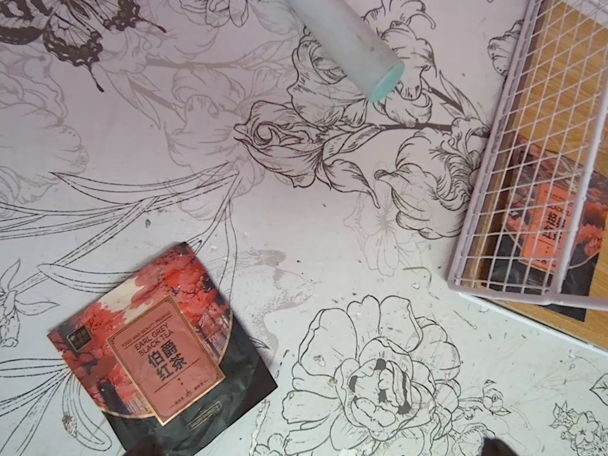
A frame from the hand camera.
How far is the spot at (83, 259) from me, looking through this camera? Report lengths in centimeters. Close to 21.1 centimetres.
I'd like the distance from the camera to the spot at (71, 170). Report lengths in centimeters. The camera is 21.3 centimetres from the spot at (71, 170).
Tell me how far into the scene the spot at (447, 18) sits, measured from the camera. Report lengths in centimeters. Estimated at 25.4 centimetres.
Would you say the spot at (572, 60) lies more than 11 centimetres from where the camera is? Yes or no? Yes.
